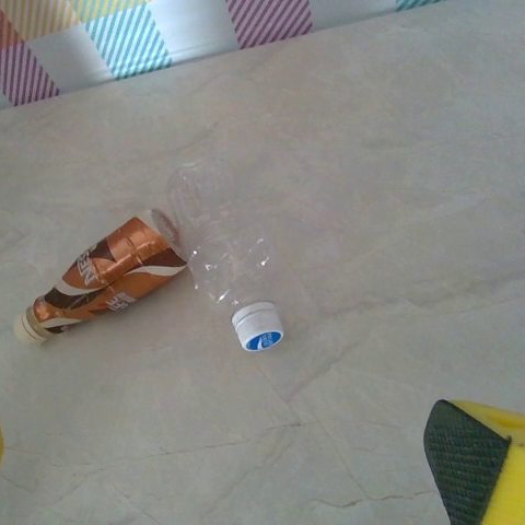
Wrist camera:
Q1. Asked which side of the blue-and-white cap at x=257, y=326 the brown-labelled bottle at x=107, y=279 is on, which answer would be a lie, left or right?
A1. right

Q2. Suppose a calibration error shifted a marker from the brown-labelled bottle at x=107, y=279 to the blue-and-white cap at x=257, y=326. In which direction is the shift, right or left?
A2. right

